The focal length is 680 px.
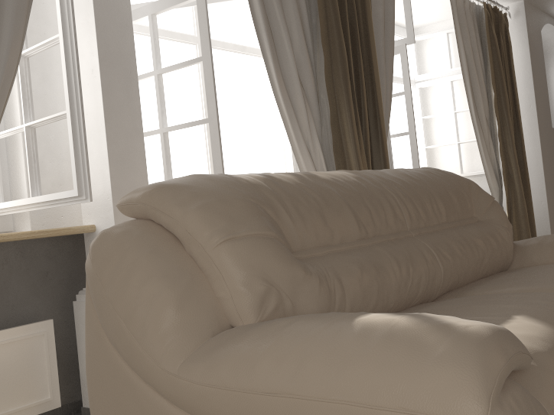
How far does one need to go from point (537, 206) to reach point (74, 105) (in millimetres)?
4399

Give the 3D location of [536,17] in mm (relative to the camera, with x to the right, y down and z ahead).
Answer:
(2253, -1653, 5882)

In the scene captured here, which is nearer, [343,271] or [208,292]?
[208,292]

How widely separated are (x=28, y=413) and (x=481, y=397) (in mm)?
2072

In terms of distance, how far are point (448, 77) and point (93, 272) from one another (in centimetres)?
494

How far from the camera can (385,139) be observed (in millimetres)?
3556

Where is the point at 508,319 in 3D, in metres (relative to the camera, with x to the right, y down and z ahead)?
(0.53, 0.26, 1.58)

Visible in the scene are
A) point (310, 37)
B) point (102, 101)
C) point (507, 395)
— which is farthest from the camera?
point (310, 37)

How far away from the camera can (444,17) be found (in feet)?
19.4

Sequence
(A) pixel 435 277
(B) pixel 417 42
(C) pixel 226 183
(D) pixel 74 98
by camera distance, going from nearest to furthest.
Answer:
(C) pixel 226 183 → (A) pixel 435 277 → (D) pixel 74 98 → (B) pixel 417 42

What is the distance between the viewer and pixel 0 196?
9.06ft

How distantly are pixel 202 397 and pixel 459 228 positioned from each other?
142 cm

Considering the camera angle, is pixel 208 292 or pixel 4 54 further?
pixel 4 54

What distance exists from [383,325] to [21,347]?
6.02 ft

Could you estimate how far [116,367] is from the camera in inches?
61.0

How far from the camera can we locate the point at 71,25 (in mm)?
2343

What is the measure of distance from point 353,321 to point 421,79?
5172mm

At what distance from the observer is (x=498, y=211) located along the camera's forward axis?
2774mm

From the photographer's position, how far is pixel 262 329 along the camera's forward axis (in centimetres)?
137

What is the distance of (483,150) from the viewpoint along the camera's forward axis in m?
5.07

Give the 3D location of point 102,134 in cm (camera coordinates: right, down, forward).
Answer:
(-70, -29, 270)

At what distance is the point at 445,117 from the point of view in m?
6.09
